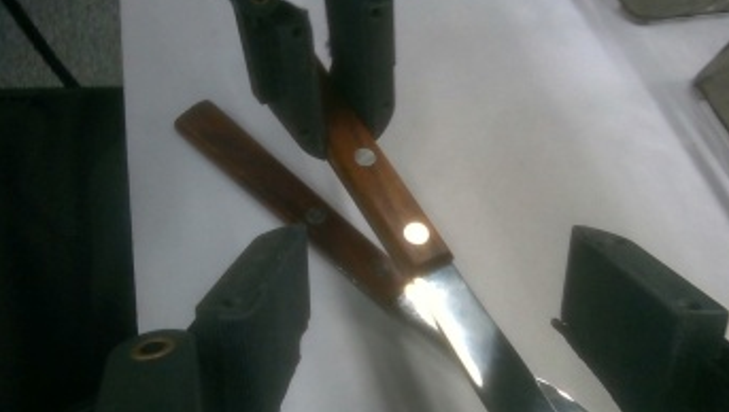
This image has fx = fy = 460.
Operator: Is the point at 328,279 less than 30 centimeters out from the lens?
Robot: Yes
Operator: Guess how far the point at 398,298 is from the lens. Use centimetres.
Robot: 14.4 centimeters
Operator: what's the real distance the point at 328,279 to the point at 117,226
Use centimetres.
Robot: 11.6 centimeters
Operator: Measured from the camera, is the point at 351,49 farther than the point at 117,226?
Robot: No
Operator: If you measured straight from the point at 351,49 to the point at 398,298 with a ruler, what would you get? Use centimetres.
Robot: 7.5 centimeters
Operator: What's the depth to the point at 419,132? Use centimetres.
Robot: 18.5 centimeters
